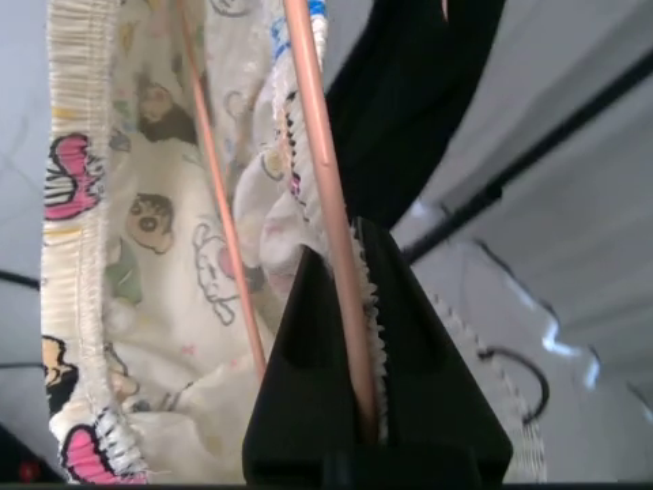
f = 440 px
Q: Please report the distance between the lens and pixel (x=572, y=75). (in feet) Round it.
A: 4
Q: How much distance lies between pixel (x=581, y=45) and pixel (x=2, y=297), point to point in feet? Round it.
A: 5
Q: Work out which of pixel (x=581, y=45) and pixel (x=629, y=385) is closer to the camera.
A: pixel (x=581, y=45)
